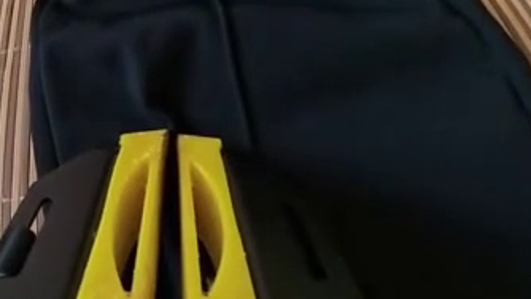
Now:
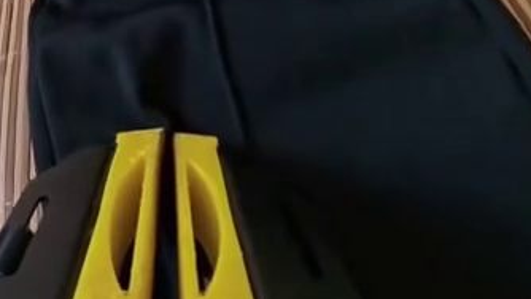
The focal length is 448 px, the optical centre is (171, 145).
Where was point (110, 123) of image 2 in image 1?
[115, 124]
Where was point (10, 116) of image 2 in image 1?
[8, 111]
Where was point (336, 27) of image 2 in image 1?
[344, 41]
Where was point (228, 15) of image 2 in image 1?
[238, 23]
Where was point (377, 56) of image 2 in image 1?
[384, 71]
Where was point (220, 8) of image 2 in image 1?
[230, 16]
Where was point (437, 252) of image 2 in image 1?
[441, 258]
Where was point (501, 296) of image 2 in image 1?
out of view
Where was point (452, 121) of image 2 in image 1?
[454, 136]
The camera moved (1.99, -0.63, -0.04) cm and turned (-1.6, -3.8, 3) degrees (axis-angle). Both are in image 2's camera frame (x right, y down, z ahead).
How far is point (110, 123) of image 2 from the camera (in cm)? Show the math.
In image 1: (115, 124)
Lens distortion: small
With the camera's turn undone = (115, 124) rotated by (1.6, 3.8, -3) degrees = (144, 114)
Parallax in x = 144 - 110 = 34 px
Pixels from centre = 144 - 171 = -27 px
Depth = (focal length × move right - pixels from centre × move ahead) / parallax = (448 × 1.99 - (-27) × (-0.04)) / 34 = (891.52 - 1.08) / 34 = 890.44 / 34 = 26.2 cm
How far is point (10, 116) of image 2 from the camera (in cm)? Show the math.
In image 1: (8, 111)
Lens distortion: too large to triangulate
Estimated depth ≈ 30.6 cm
